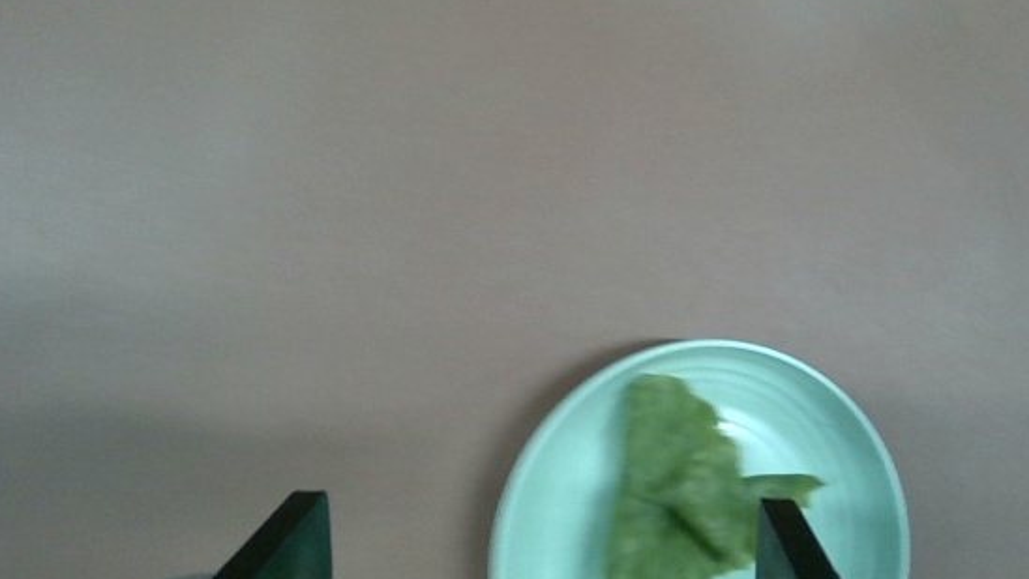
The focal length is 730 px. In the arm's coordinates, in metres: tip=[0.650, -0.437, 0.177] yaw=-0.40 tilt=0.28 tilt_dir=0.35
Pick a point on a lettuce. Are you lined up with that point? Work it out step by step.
Lettuce: at (673, 504)
Going straight down, the gripper lands at: (492, 431)
Gap right in the image: about 0.080 m
Gap up in the image: about -0.035 m
Image right, in the arm's axes = (cos(yaw), sin(yaw)) = (cos(-0.40), sin(-0.40)) = (0.921, -0.389)
Image up, in the arm's axes = (-sin(yaw), cos(yaw)) = (0.389, 0.921)
Move = gap right * image right + gap up * image up = 0.080 * (0.921, -0.389) + (-0.035) * (0.389, 0.921) = (0.060, -0.063) m
Target = tip + move = (0.650, -0.437) + (0.060, -0.063) = (0.710, -0.500) m
Length of the move = sqrt(0.060^2 + (-0.063)^2) = 0.087 m
Lined up (within 0.02 m)? 0.087 >= 0.02, so no
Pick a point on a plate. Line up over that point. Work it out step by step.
Plate: at (838, 446)
Going straight down, the gripper lands at: (492, 431)
Gap right in the image: about 0.165 m
Gap up in the image: about -0.014 m
Image right, in the arm's axes = (cos(yaw), sin(yaw)) = (cos(-0.40), sin(-0.40)) = (0.921, -0.389)
Image up, in the arm's axes = (-sin(yaw), cos(yaw)) = (0.389, 0.921)
Move = gap right * image right + gap up * image up = 0.165 * (0.921, -0.389) + (-0.014) * (0.389, 0.921) = (0.147, -0.077) m
Target = tip + move = (0.650, -0.437) + (0.147, -0.077) = (0.797, -0.514) m
Length of the move = sqrt(0.147^2 + (-0.077)^2) = 0.166 m
Lined up before the move (within 0.02 m)? 0.166 >= 0.02, so no
